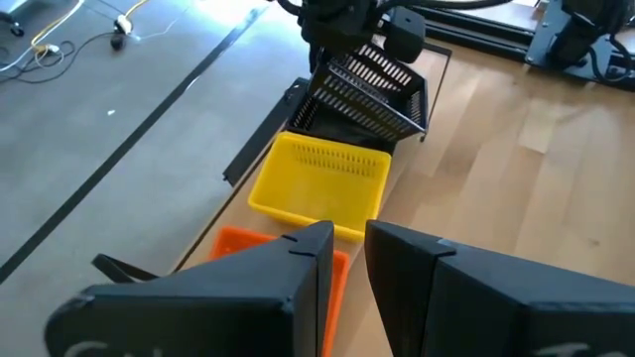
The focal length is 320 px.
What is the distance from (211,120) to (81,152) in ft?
2.342

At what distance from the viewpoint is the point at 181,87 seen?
1.871 meters

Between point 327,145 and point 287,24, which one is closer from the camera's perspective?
point 327,145

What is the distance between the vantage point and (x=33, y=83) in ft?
6.619

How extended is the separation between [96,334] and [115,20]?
293.2cm

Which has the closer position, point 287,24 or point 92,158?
point 92,158

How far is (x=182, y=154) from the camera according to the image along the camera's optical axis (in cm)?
162.0

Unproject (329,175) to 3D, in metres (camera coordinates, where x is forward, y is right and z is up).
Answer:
(0.462, 0.013, 0.010)

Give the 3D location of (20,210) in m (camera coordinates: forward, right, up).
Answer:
(1.542, -1.458, -0.139)

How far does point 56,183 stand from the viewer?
1.606 m

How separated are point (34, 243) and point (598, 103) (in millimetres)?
2041

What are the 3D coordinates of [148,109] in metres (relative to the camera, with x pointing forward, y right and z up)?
(1.808, -0.977, 0.411)

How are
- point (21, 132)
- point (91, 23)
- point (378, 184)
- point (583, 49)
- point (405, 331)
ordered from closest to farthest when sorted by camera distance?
point (405, 331) < point (378, 184) < point (583, 49) < point (21, 132) < point (91, 23)

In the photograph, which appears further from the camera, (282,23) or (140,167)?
(282,23)

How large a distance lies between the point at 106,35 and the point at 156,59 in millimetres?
530

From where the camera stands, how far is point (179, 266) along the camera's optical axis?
46.8cm

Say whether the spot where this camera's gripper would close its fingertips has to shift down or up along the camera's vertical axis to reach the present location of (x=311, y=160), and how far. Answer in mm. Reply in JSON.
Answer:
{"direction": "up", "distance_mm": 50}

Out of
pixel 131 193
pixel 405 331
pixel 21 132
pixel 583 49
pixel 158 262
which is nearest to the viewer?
pixel 405 331

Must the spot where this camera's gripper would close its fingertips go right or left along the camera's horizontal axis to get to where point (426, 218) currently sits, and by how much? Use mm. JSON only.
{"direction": "right", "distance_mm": 148}

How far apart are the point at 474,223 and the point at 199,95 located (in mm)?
1725

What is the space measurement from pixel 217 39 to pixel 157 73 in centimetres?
44.0

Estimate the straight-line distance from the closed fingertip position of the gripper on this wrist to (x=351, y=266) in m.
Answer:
0.361

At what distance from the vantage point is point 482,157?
0.520 meters

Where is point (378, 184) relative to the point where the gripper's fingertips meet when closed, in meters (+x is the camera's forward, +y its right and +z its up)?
(0.285, 0.061, 0.016)

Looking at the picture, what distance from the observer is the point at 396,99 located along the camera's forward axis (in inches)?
19.40

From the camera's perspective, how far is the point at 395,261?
8.2 cm

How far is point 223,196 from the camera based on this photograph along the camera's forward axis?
4.795ft
